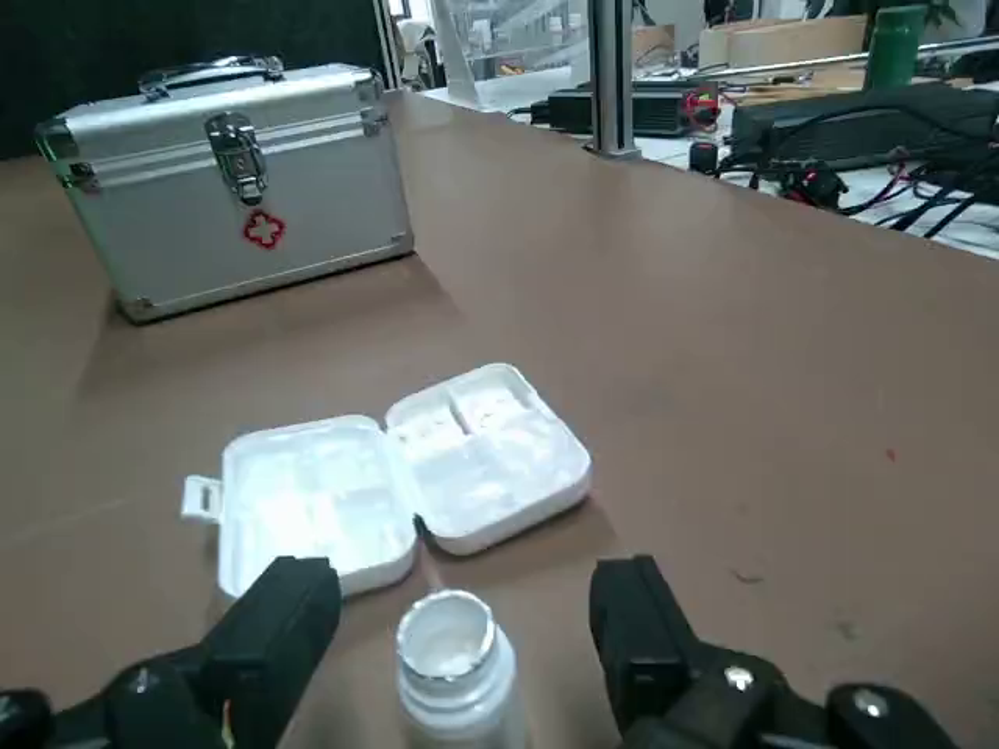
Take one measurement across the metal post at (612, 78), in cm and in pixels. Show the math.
Actual size: about 5.0 cm
Edge pixels: (590, 78), (631, 78)
Apparent size = 631 - 590 = 41 px
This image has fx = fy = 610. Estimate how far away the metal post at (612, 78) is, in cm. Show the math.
Depth = focal length * actual size / apparent size = 610 * 5.0 / 41 = 74.4 cm
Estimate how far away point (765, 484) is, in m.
0.265
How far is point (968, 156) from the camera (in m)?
0.547
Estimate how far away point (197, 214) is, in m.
0.470
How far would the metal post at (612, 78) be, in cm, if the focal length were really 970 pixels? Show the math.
Depth = focal length * actual size / apparent size = 970 * 5.0 / 41 = 118.3 cm
